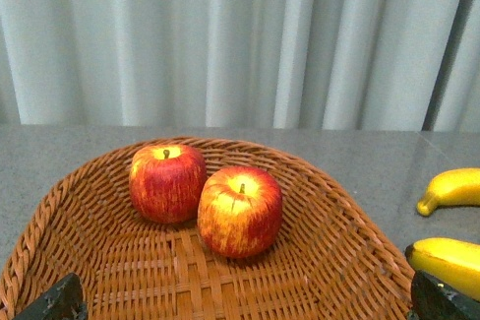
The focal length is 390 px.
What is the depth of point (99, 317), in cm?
26.9
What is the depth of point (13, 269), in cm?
23.4
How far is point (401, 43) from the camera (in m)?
0.585
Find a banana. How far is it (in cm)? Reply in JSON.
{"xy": [463, 186], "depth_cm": 41.2}
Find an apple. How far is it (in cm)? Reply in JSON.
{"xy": [240, 209], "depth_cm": 28.8}
